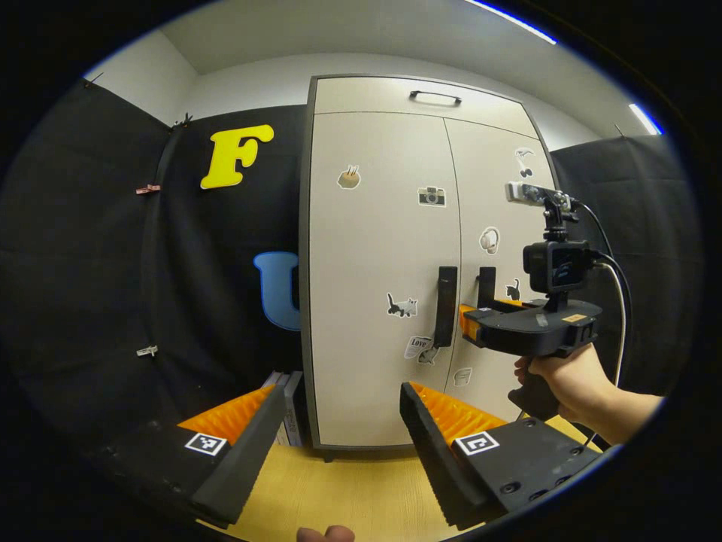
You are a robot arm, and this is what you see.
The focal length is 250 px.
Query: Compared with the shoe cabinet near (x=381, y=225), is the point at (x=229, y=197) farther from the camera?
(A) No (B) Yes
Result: B
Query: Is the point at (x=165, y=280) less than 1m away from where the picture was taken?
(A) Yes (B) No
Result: A
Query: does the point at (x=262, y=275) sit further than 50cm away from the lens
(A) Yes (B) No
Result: A
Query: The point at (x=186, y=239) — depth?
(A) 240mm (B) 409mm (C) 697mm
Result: C
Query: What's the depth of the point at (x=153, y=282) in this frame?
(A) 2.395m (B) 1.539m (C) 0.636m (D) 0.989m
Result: C
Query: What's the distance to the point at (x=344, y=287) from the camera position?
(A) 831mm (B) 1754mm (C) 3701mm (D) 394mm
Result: D
